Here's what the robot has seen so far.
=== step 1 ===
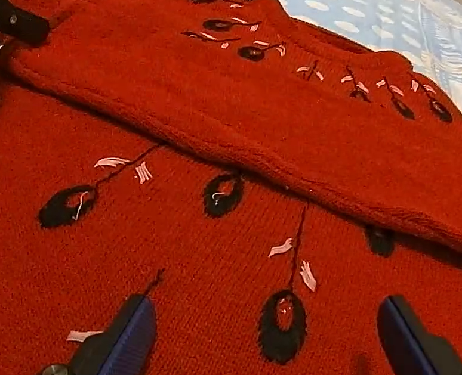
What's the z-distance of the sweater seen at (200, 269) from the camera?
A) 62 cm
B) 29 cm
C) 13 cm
C
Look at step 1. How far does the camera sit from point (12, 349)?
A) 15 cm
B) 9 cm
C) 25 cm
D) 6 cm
B
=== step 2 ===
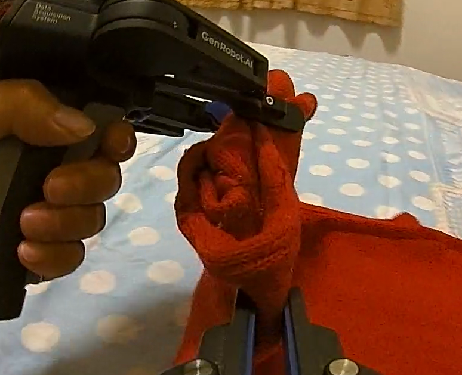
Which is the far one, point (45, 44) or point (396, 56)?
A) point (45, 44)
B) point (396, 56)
B
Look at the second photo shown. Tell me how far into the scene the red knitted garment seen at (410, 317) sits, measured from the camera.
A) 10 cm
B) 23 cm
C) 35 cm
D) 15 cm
B
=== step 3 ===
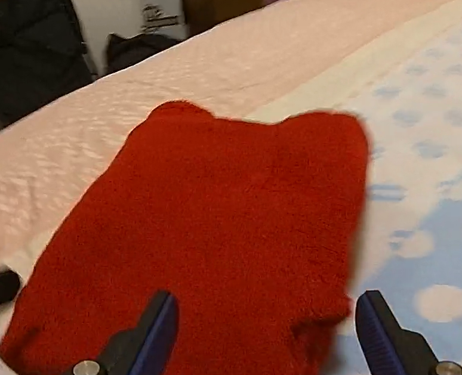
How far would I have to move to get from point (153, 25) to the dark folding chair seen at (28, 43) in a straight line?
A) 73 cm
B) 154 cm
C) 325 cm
A
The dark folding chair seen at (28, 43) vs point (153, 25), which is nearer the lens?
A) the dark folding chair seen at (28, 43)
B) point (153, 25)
A
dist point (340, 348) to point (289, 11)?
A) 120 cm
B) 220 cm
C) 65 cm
C
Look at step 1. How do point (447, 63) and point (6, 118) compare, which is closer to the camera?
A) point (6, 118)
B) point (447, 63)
A
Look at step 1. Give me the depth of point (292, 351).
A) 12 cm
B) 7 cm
A
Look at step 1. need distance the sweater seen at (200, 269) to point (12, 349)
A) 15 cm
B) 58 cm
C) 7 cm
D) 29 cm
C
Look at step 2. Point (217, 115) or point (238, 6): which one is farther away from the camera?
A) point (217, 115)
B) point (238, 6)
B
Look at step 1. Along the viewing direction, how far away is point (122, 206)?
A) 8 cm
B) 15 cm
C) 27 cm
B
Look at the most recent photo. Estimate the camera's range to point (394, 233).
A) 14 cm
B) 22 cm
B
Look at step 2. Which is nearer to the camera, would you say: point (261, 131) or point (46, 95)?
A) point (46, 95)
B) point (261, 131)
A
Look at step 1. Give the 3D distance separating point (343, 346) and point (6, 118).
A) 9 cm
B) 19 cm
B
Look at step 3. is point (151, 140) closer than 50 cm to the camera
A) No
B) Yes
B
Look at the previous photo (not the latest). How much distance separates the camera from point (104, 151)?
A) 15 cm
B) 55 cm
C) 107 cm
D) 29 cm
A
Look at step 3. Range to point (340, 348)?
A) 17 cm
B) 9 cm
A
